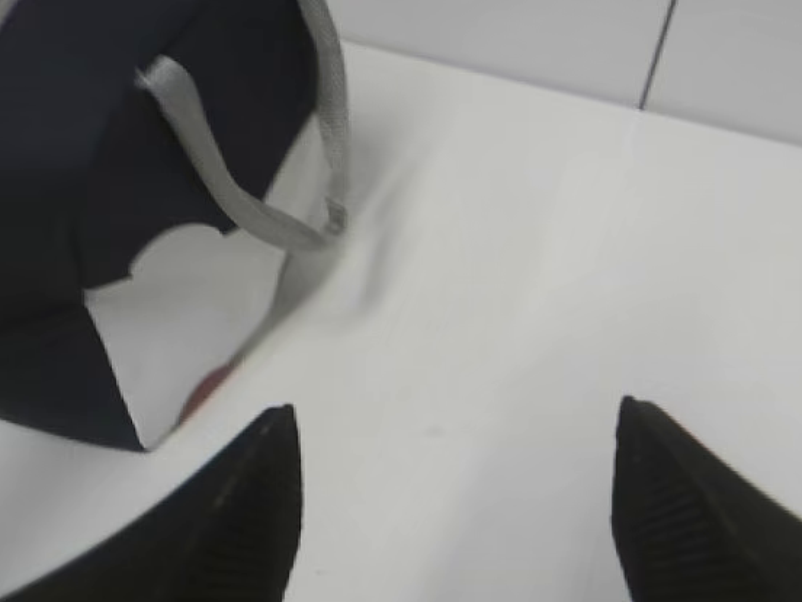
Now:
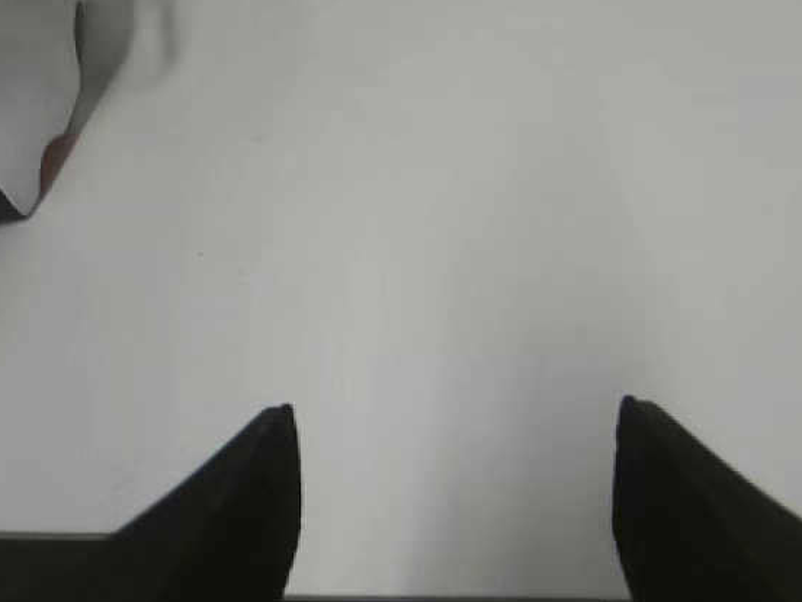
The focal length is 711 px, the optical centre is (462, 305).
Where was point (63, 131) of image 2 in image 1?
[227, 361]
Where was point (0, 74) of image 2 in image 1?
[183, 309]
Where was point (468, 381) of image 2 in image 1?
out of view
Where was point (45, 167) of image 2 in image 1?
[192, 401]
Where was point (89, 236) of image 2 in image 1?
hidden
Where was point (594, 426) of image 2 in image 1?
out of view
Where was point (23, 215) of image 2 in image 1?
[144, 448]
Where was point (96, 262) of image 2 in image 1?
hidden
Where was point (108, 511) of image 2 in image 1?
out of view
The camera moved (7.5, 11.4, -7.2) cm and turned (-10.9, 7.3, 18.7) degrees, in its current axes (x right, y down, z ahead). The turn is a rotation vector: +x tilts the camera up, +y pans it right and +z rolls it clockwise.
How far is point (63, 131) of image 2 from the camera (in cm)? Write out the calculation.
Same point in image 1: (227, 361)
Lens distortion: small
Without the rotation = (227, 361) rotated by (10.9, -7.3, -18.7) degrees = (135, 318)
Disparity in y = 318 - 131 = 187 px
Pixels from centre = 318 - 305 = 13 px
Depth = (focal length * move down - pixels from centre * move ahead) / disparity = (711 * 11.4 - 13 * (-7.2)) / 187 = (8105.4 - (-93.6)) / 187 = 8199 / 187 = 43.8 cm
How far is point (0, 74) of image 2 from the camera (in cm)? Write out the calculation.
Same point in image 1: (183, 309)
Lens distortion: small
Without the rotation = (183, 309) rotated by (10.9, -7.3, -18.7) degrees = (67, 282)
Disparity in y = 282 - 74 = 208 px
Pixels from centre = 282 - 305 = -23 px
Depth = (focal length * move down - pixels from centre * move ahead) / disparity = (711 * 11.4 - (-23) * (-7.2)) / 208 = (8105.4 - 165.6) / 208 = 7939.8 / 208 = 38.2 cm
